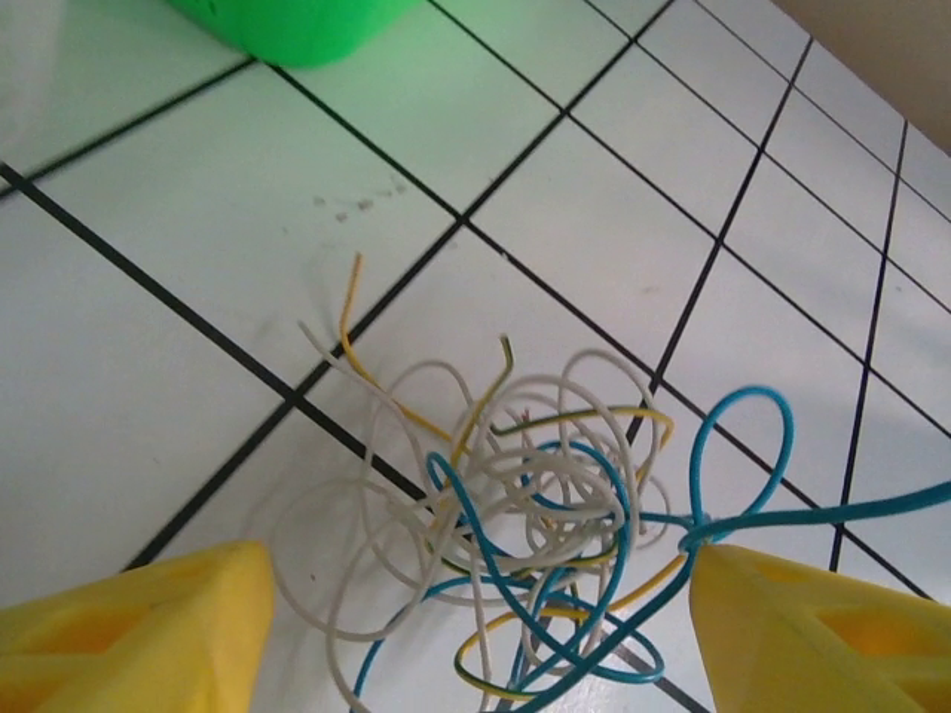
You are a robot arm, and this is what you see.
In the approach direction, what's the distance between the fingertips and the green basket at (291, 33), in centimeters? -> 16.6 centimeters
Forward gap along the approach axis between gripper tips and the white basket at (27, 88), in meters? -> 0.091 meters
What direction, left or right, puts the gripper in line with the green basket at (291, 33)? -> left
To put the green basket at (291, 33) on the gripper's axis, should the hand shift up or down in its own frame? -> up
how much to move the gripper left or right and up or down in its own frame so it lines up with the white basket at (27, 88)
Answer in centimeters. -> left by 11.3 centimeters and up by 6.8 centimeters
